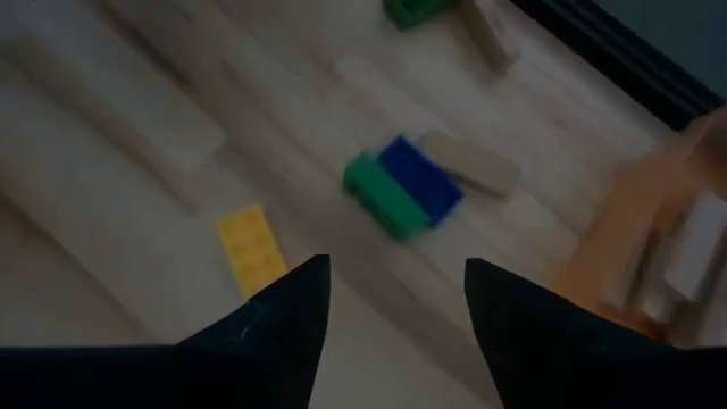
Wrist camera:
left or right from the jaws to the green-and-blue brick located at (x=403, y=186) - right
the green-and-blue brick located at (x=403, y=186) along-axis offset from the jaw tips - 14.3 cm
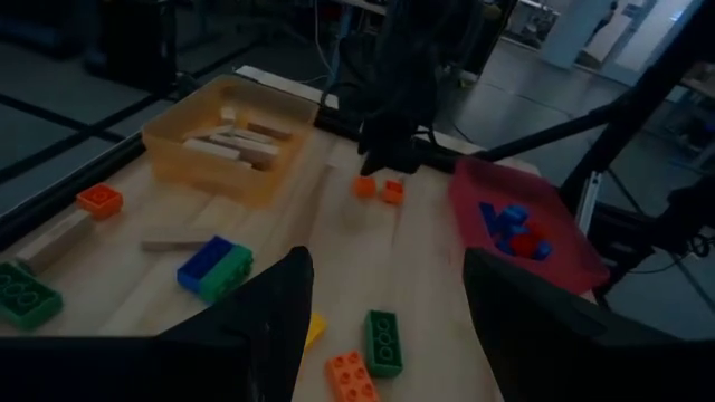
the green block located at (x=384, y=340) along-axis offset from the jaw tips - 21.2 cm
